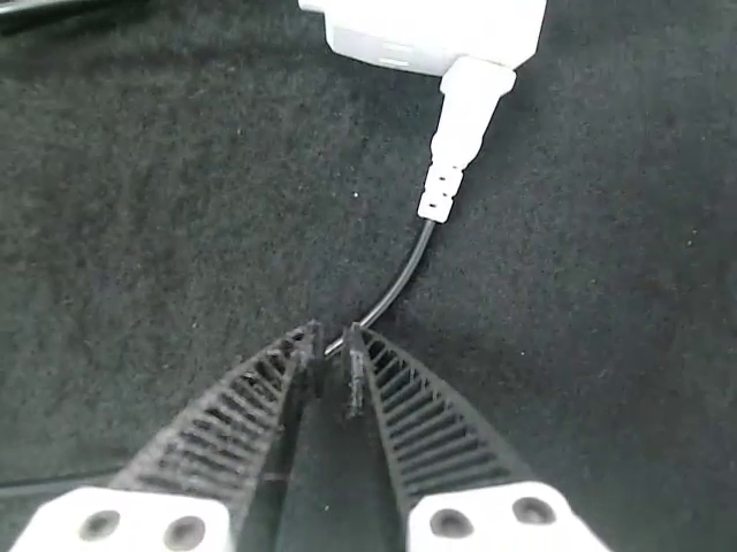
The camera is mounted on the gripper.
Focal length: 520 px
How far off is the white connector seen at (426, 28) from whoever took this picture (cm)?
About 11.0 cm
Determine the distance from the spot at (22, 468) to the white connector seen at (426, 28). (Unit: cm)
About 13.7 cm
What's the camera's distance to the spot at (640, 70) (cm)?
About 14.4 cm
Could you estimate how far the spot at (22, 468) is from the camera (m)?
About 0.125 m
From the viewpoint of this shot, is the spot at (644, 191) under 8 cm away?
No
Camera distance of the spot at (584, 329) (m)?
About 0.138 m
